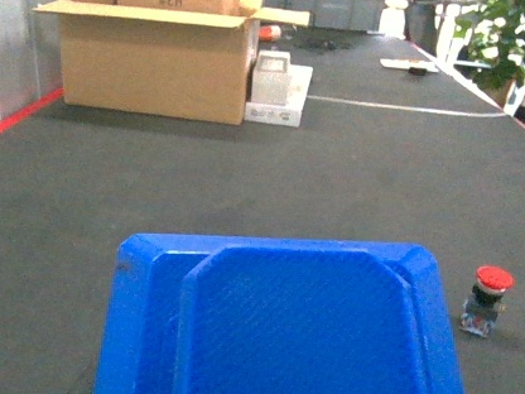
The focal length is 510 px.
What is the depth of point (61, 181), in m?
0.926
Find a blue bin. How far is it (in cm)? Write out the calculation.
Location: (278, 388)
Opposite edges: (96, 380), (460, 380)
Size in the image = 460 - 96 = 364 px
Real size ≈ 4.8 cm
Depth = focal length * real size / size in the image = 510 * 4.8 / 364 = 6.7 cm
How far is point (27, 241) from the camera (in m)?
0.739
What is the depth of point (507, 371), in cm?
55.8
